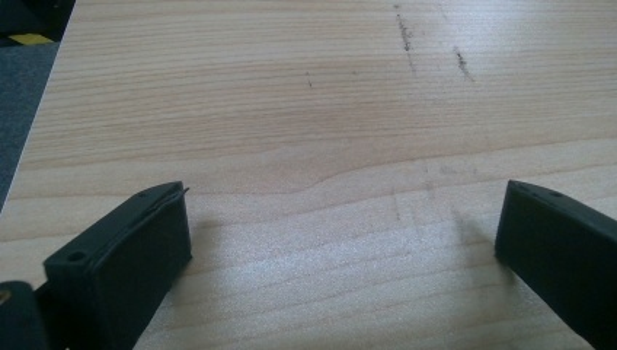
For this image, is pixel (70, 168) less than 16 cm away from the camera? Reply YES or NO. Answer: YES
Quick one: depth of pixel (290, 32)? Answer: roughly 13.9 cm
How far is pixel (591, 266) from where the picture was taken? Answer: roughly 5.9 cm
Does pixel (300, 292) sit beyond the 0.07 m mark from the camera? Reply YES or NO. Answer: YES
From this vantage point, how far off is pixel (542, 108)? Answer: roughly 12.1 cm
